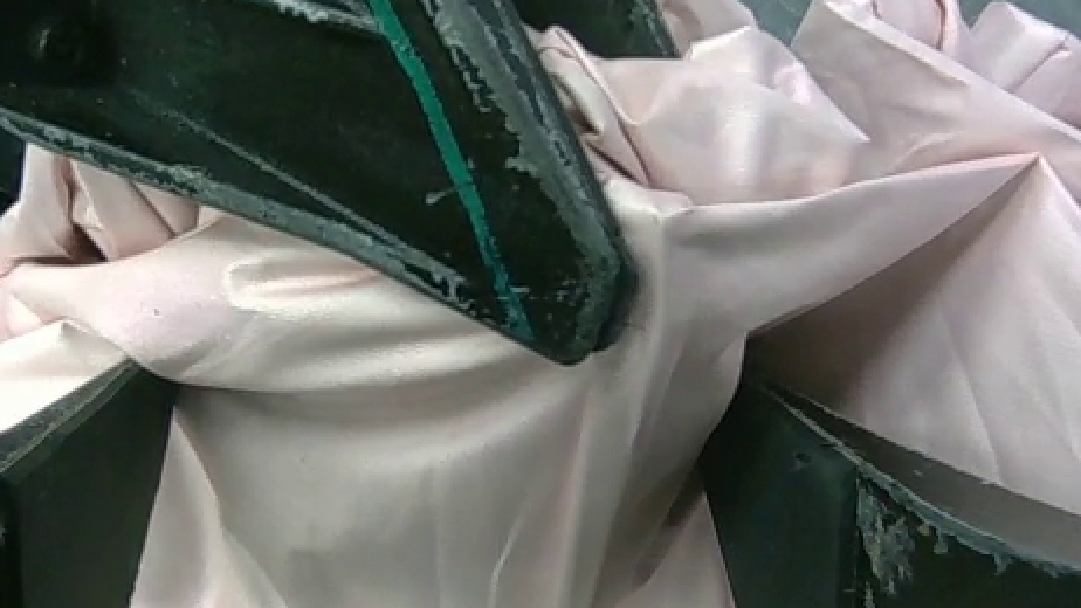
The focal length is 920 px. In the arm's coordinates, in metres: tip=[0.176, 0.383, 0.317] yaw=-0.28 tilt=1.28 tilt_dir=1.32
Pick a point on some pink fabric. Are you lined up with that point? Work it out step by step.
Pink fabric: pixel (427, 555)
Going straight down, the gripper lands at: (427, 375)
Gap right in the picture ~ 0.002 m
Gap up in the picture ~ -0.030 m
Picture right, in the arm's axes = (cos(yaw), sin(yaw)) = (cos(-0.28), sin(-0.28)) = (0.961, -0.276)
Picture up, in the arm's axes = (-sin(yaw), cos(yaw)) = (0.276, 0.961)
Move = gap right * picture right + gap up * picture up = 0.002 * (0.961, -0.276) + (-0.030) * (0.276, 0.961) = (-0.006, -0.029) m
Target = tip + move = (0.176, 0.383) + (-0.006, -0.029) = (0.170, 0.354) m
Length of the move = sqrt((-0.006)**2 + (-0.029)**2) = 0.030 m
Lined up (within 0.02 m)? 0.030 >= 0.02, so no
